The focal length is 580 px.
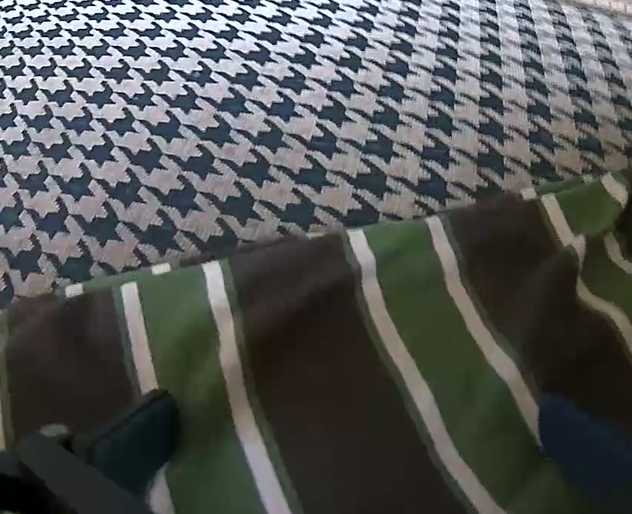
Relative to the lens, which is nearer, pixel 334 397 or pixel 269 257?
pixel 334 397

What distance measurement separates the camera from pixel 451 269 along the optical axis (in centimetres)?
18.8

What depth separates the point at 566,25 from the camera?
13.20 inches

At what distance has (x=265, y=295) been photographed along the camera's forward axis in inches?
6.93

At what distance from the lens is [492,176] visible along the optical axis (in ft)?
0.777

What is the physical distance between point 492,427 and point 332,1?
0.287 meters

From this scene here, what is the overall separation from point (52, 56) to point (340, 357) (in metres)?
0.267

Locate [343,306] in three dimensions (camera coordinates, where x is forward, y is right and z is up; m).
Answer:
(0.177, 0.008, -0.015)

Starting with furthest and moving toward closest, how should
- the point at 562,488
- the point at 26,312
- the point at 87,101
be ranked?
the point at 87,101 > the point at 26,312 > the point at 562,488

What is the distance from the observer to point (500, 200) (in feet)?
0.688

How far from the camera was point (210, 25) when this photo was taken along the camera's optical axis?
1.060ft

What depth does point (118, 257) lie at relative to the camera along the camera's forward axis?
0.206 meters

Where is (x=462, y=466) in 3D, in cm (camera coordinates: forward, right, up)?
(14.3, 3.8, -5.6)

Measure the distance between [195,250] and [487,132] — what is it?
0.467 feet

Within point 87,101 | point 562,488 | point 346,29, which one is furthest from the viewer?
point 346,29

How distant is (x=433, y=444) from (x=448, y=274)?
61mm

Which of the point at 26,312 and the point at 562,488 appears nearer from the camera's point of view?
the point at 562,488

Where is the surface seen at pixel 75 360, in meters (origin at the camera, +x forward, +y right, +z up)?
(0.160, -0.072, -0.030)

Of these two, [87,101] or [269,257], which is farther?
[87,101]

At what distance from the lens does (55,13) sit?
1.155 ft

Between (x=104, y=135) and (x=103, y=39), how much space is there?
10.0cm

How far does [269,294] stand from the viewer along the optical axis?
0.176 meters

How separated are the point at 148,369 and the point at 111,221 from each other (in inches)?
3.18
